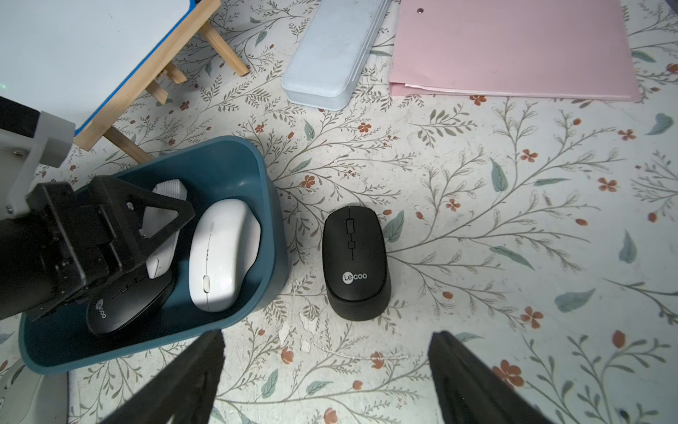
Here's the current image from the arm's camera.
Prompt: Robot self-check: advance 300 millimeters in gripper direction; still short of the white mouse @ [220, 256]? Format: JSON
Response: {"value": false}

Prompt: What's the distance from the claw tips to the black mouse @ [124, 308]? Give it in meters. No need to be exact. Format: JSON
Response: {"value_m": 0.25}

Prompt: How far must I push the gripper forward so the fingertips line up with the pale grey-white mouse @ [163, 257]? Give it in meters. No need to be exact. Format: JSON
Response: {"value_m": 0.11}

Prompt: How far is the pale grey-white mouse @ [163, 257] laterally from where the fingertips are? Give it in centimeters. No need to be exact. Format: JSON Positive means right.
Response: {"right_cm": -15}

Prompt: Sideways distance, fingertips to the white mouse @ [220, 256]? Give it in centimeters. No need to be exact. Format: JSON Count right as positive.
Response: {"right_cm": -11}

